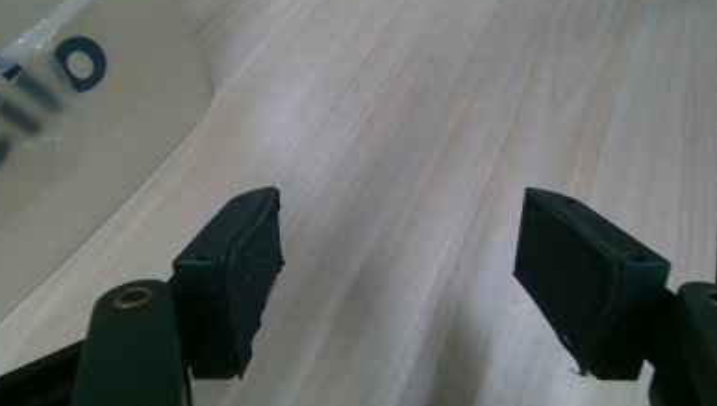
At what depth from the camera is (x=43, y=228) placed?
125 mm

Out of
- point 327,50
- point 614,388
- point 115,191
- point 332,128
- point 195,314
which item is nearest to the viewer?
point 195,314

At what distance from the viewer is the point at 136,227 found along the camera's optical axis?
0.145 meters

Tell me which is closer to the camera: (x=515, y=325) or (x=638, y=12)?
(x=515, y=325)

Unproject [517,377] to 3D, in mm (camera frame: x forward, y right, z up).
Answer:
(120, 48, -52)

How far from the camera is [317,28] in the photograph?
194 millimetres

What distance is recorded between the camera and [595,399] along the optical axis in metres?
0.117

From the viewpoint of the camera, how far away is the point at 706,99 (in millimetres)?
170

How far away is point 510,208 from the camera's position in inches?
5.77

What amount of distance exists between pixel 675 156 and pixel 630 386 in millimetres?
96

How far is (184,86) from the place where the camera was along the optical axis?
15.1 cm

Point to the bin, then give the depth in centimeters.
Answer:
(56,141), 11.5 centimeters

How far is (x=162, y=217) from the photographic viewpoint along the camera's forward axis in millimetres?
147

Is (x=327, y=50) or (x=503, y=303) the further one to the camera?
(x=327, y=50)

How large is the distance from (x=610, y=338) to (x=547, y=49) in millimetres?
159

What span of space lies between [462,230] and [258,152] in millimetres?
84

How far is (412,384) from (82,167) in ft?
0.398

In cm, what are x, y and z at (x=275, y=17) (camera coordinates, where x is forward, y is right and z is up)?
(19.8, -4.1, 9.2)
